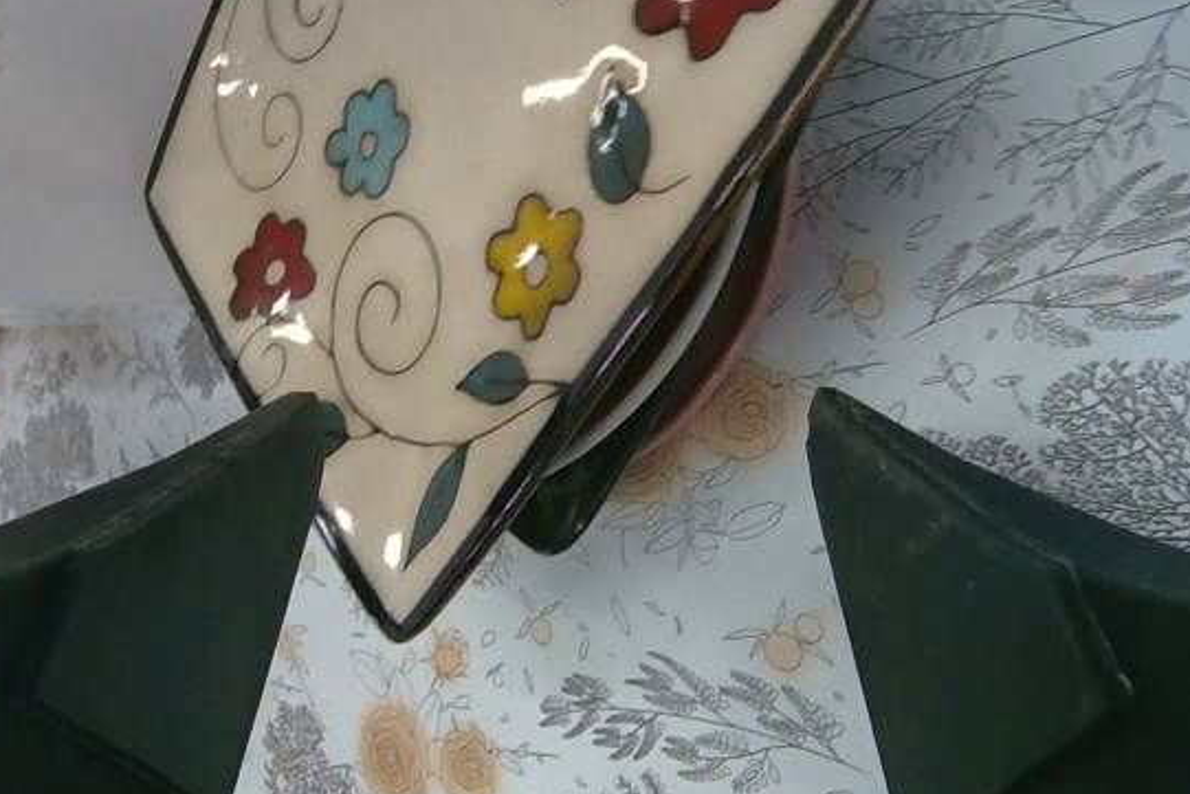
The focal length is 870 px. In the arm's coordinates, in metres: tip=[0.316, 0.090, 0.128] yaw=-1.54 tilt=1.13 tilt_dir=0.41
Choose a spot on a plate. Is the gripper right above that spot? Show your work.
Plate: pixel (511, 49)
Where the gripper would land: (826, 409)
Error right in the picture ≈ -0.049 m
Error up in the picture ≈ 0.091 m
Picture right, in the arm's axes = (cos(yaw), sin(yaw)) = (cos(-1.54), sin(-1.54)) = (0.031, -1.000)
Picture up, in the arm's axes = (-sin(yaw), cos(yaw)) = (1.000, 0.031)
Move = error right * picture right + error up * picture up = -0.049 * (0.031, -1.000) + 0.091 * (1.000, 0.031) = (0.089, 0.052) m
Target = tip + move = (0.316, 0.090) + (0.089, 0.052) = (0.405, 0.142) m
Length of the move = sqrt(0.089^2 + 0.052^2) = 0.103 m
Lined up (within 0.02 m)? 0.103 >= 0.02, so no
